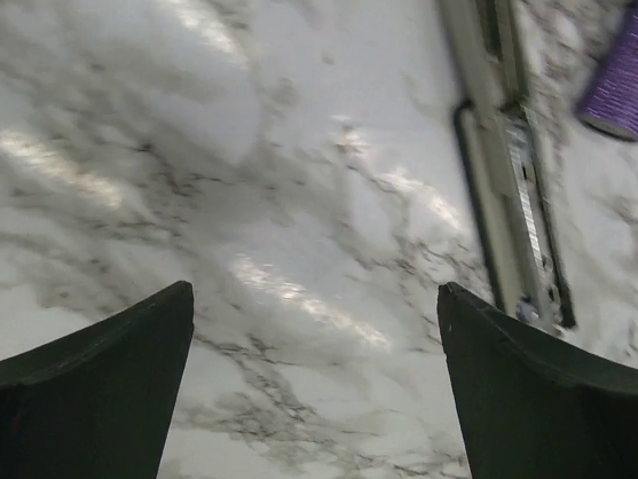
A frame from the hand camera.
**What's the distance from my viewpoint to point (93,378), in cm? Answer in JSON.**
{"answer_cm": 8.8}

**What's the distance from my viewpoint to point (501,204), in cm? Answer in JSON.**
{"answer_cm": 24.2}

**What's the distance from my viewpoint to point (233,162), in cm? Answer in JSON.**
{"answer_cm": 21.0}

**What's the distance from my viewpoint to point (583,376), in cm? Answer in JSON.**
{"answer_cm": 7.0}

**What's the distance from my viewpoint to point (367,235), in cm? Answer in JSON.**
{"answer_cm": 24.1}

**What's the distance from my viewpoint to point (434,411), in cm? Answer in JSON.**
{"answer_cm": 29.9}

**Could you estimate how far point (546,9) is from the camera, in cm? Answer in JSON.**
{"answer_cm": 22.5}

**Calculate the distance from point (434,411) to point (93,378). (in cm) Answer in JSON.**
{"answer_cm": 25.9}

